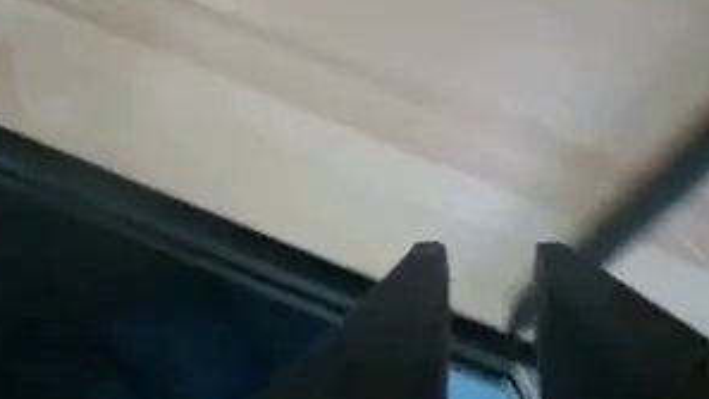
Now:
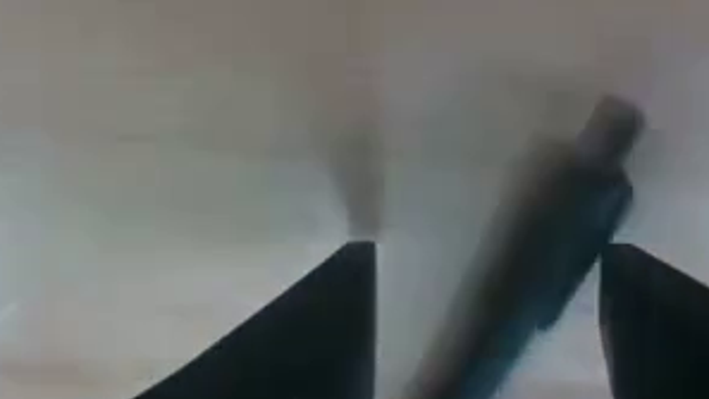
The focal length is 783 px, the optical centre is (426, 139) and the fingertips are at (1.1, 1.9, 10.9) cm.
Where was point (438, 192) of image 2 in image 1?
out of view
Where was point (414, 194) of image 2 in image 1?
[692, 38]
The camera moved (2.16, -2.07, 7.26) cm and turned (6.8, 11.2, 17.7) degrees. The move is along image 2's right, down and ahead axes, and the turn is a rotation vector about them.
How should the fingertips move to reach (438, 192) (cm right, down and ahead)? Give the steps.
In image 1: out of view, so can't triangulate
Depth ≈ 10.8 cm
Right of the camera = (x - centre x) * depth / focal length = (438 - 426) * 10.8 / 783 = 0.2 cm
Down from the camera = (y - centre y) * depth / focal length = (192 - 139) * 10.8 / 783 = 0.7 cm
Offset = (right, down, depth) - fingertips = (0.2, 0.7, 10.8) - (1.1, 1.9, 10.9) = (-0.9, -1.2, -0.1) cm
Is that point where the fingertips would close? maybe
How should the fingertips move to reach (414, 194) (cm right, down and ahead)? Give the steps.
In image 1: (692, 38)
Lens distortion: small
Corrected for the turn = (692, 38) rotated by (-6.8, -11.2, -17.7) degrees = (503, 83)
Shift in y = 83 - 194 = -111 px
Pixels from centre = 83 - 139 = -56 px
Depth = (focal length * move down - pixels from centre * move ahead) / shift = (783 * (-2.07) - (-56) * 7.26) / (-111) = (-1620.81 - (-406.56)) / (-111) = -1214.25 / (-111) = 10.9 cm
Right of the camera = (x - centre x) * depth / focal length = (414 - 426) * 10.9 / 783 = -0.2 cm
Down from the camera = (y - centre y) * depth / focal length = (194 - 139) * 10.9 / 783 = 0.8 cm
Offset = (right, down, depth) - fingertips = (-0.2, 0.8, 10.9) - (1.1, 1.9, 10.9) = (-1.3, -1.1, 0.0) cm
Is that point where the fingertips would close? maybe
